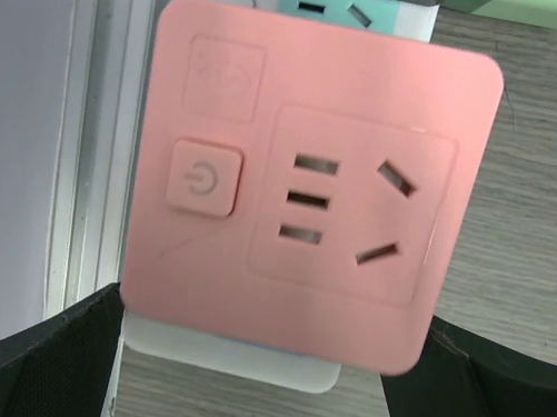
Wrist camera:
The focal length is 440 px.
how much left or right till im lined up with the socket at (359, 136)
right by 0.8 inches
